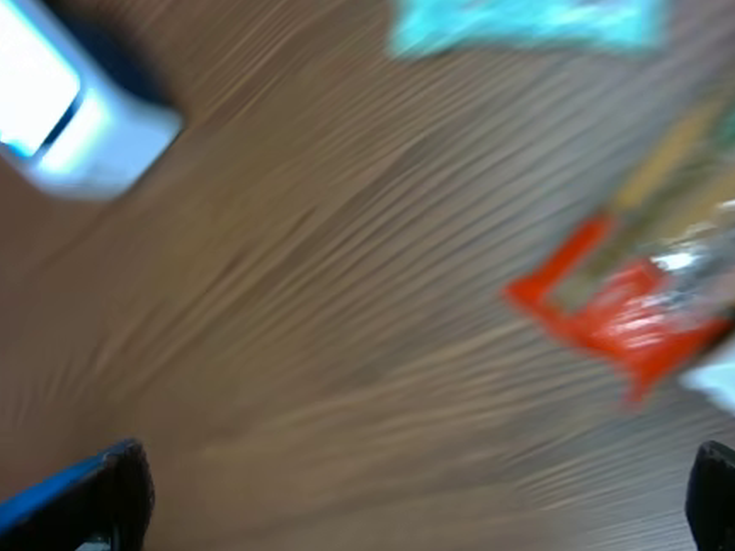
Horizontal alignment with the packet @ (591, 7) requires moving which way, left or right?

Right

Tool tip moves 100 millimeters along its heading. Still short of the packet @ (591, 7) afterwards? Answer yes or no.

Yes

